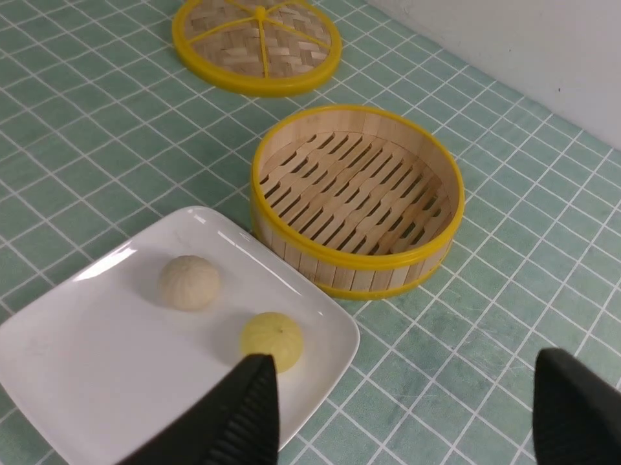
Prompt: Would you mind estimating how wide the basket @ (358, 185) is?
Response: 8.9 inches

Prompt: I'd like to know the distance between the lid @ (261, 46) and the plate @ (108, 360).
Response: 17.9 inches

Prompt: Can you see whether the lid @ (261, 46) or the plate is farther from the camera?
Response: the lid

